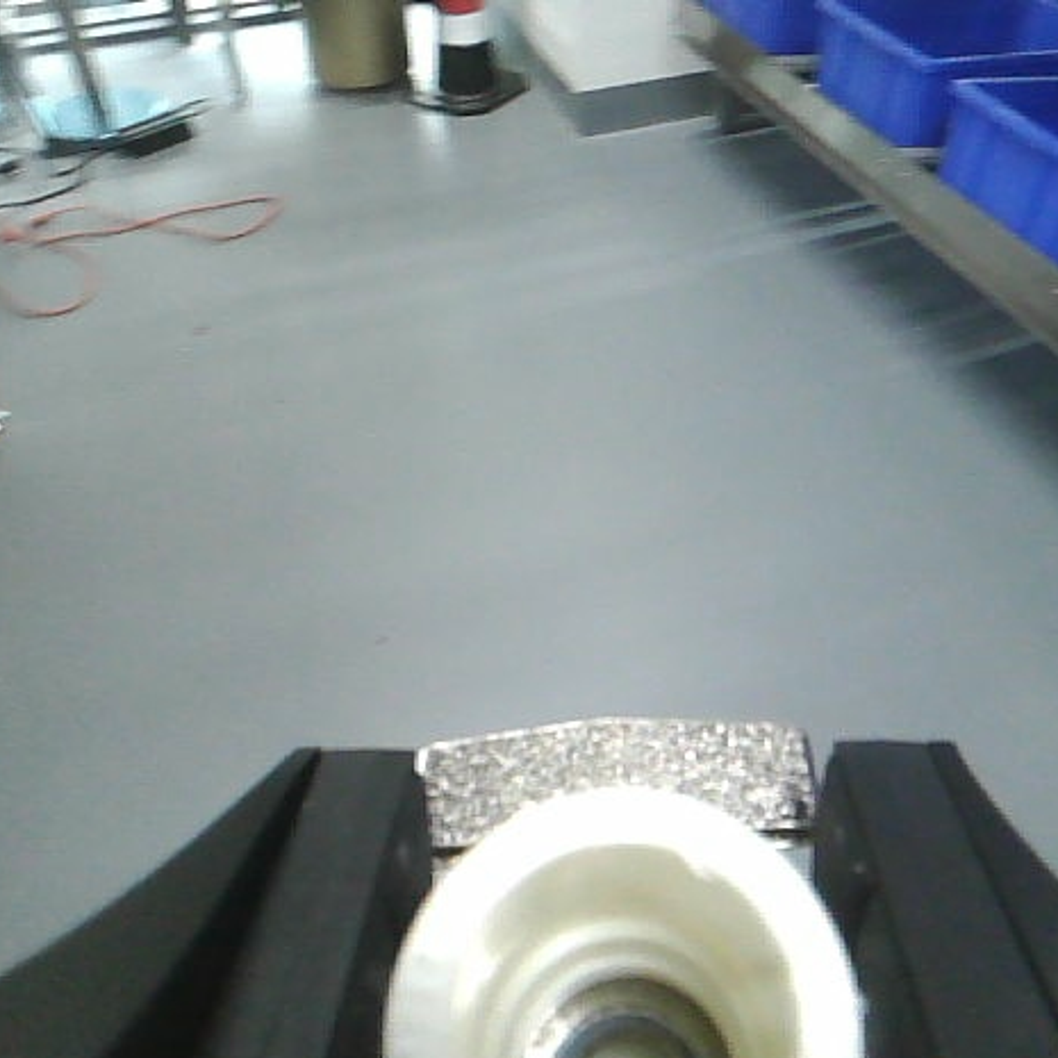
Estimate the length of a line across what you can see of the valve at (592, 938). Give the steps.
Actual span ~ 4.0 cm
Edges: (406, 938), (840, 938)
Span in pixels = 840 - 406 = 434 px
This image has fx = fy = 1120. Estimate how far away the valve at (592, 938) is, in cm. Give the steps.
Distance from the camera = focal length * actual span / span in pixels = 1120 * 4.0 / 434 = 10.3 cm
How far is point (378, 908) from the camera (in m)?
0.10
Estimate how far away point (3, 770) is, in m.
1.43
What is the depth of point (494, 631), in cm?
163.5
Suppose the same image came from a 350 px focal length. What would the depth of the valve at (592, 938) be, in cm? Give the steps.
Distance from the camera = focal length * actual span / span in pixels = 350 * 4.0 / 434 = 3.2 cm
